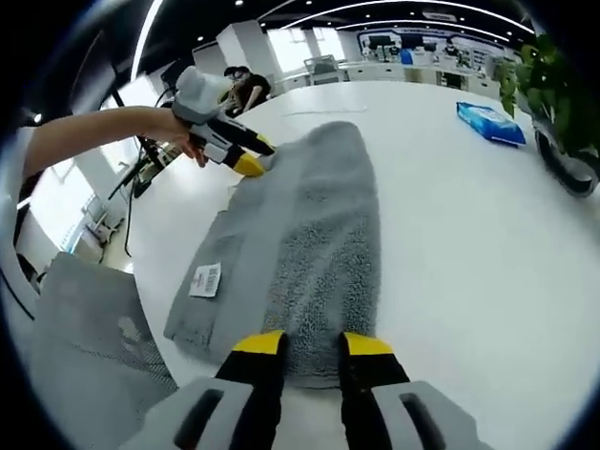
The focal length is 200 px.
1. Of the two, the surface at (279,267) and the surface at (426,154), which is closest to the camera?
the surface at (279,267)
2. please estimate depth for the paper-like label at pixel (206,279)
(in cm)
17.1 cm
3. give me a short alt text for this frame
Two yellow-tipped grippers work on a grey cloth lying on a white table in a bright office.
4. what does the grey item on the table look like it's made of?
Terry cloth fabric
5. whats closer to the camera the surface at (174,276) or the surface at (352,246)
the surface at (352,246)
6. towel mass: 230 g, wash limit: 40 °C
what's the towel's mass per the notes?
230 g
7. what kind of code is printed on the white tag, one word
Barcode
